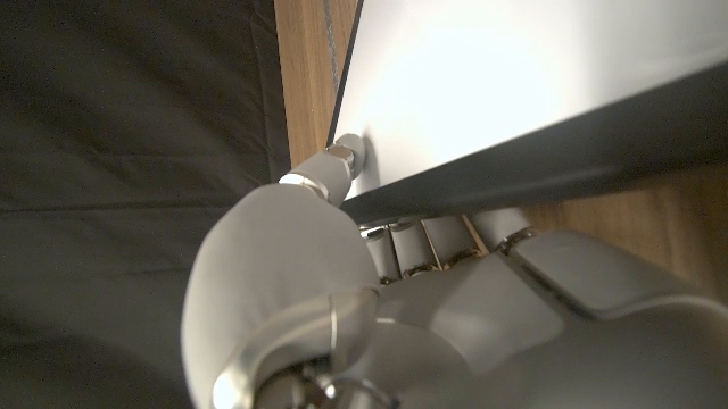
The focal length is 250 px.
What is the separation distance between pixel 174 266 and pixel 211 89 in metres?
0.328

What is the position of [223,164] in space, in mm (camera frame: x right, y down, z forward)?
(-274, -88, 514)

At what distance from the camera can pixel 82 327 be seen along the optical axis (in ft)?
1.271

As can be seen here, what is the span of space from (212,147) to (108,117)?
0.513 ft

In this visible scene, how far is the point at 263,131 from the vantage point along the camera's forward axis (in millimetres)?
559

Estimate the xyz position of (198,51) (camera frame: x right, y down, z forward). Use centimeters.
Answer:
(-32.4, -29.7, 51.2)

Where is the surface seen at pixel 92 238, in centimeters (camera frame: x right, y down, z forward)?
(-42.5, 4.0, 40.5)

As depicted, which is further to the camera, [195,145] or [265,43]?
[265,43]

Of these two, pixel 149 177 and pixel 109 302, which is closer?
pixel 109 302

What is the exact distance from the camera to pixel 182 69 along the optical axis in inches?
19.51

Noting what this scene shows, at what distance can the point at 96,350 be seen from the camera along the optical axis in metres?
0.392

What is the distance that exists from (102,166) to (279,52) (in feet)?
1.310

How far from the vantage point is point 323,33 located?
0.384m

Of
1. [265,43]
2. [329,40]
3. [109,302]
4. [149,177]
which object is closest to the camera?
[329,40]

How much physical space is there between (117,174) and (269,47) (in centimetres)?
38.6

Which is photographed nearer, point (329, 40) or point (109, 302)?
point (329, 40)

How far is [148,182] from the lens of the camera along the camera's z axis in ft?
1.478

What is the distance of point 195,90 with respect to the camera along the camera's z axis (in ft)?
1.650

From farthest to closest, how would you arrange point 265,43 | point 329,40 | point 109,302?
point 265,43, point 109,302, point 329,40

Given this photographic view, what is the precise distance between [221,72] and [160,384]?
0.550 m

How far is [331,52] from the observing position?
364mm

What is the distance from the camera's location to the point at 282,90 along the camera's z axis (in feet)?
1.928

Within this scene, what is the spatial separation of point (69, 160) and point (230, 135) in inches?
9.43
